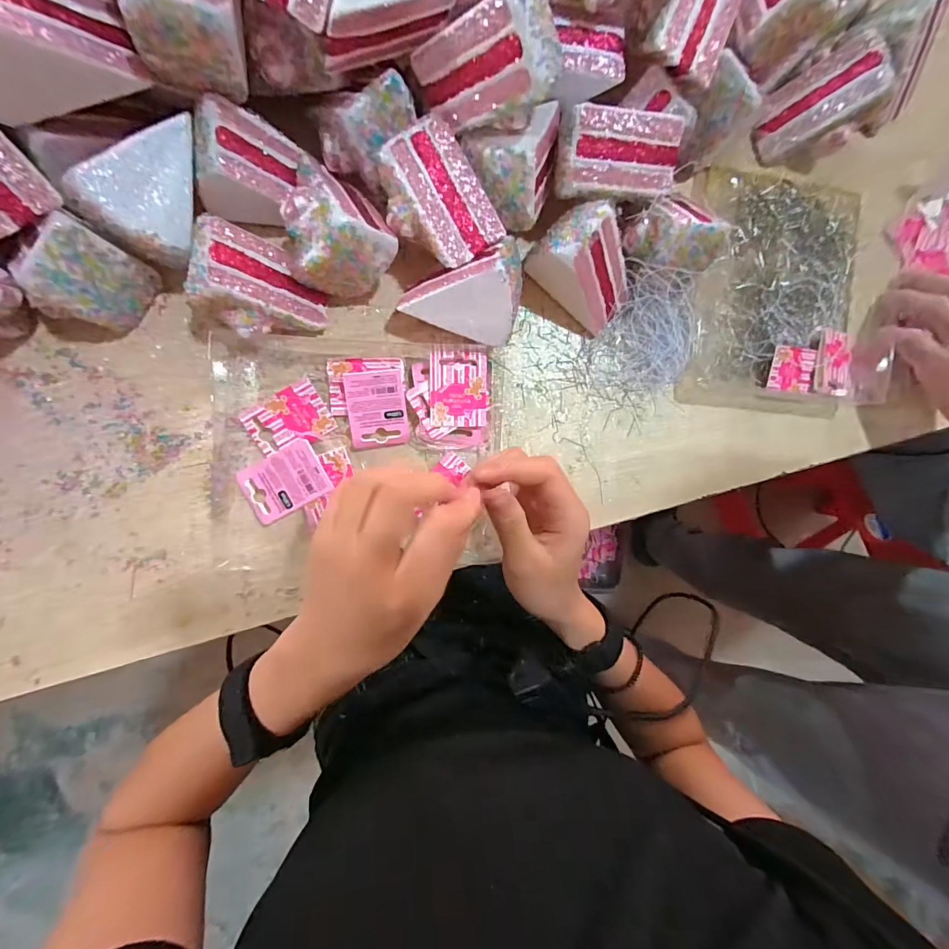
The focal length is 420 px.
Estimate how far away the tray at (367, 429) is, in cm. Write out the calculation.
Edge pixels: (212, 440), (500, 440)
Physical span ≈ 22.7 cm
Span in the image = 500 − 212 = 288 px
Distance = focal length × physical span ÷ span in the image = 420 × 22.7 ÷ 288 = 33.1 cm
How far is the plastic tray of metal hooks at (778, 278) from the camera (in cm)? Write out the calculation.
Edge pixels: (780, 174), (758, 410)
Physical span ≈ 21.1 cm
Span in the image = √((780 − 758)² + (410 − 174)²) = 237 px
Distance = focal length × physical span ÷ span in the image = 420 × 21.1 ÷ 237 = 37.4 cm
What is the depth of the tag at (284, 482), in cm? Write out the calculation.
Edge pixels: (247, 501), (320, 463)
Physical span ≈ 6.4 cm
Span in the image = √((320 − 247)² + (501 − 463)²) = 82 px
Distance = focal length × physical span ÷ span in the image = 420 × 6.4 ÷ 82 = 32.8 cm
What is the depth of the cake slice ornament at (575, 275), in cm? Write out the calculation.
Edge pixels: (615, 207), (540, 287)
Physical span ≈ 8.6 cm
Span in the image = √((615 − 540)² + (287 − 207)²) = 110 px
Distance = focal length × physical span ÷ span in the image = 420 × 8.6 ÷ 110 = 32.8 cm
